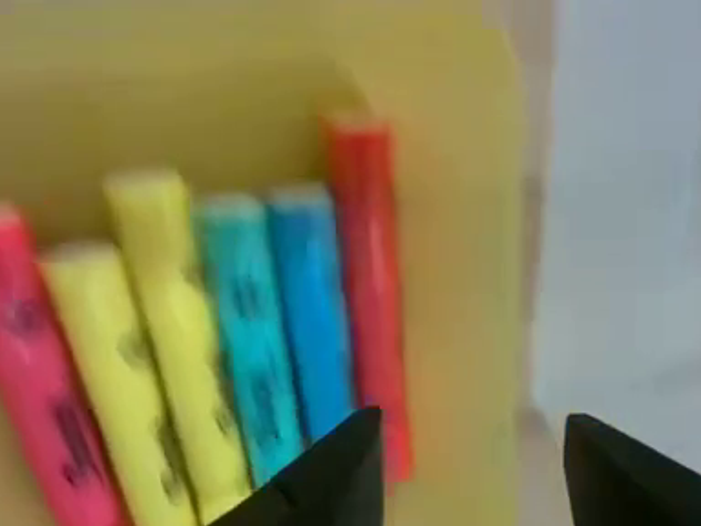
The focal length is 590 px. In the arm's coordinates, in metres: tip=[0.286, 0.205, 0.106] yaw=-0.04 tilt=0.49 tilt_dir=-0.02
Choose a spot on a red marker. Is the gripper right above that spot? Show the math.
Red marker: at (369, 274)
Going straight down, the gripper lands at: (343, 325)
Gap right in the picture ≈ 0.009 m
Gap up in the picture ≈ 0.013 m
Picture right, in the arm's axes = (cos(yaw), sin(yaw)) = (cos(-0.04), sin(-0.04)) = (0.999, -0.040)
Picture up, in the arm's axes = (-sin(yaw), cos(yaw)) = (0.040, 0.999)
Move = gap right × picture right + gap up × picture up = 0.009 × (0.999, -0.040) + 0.013 × (0.040, 0.999) = (0.010, 0.013) m
Target = tip + move = (0.286, 0.205) + (0.010, 0.013) = (0.296, 0.218) m
Length of the move = √(0.010² + 0.013²) = 0.016 m
Lined up (within 0.02 m)? 0.016 < 0.02, so yes
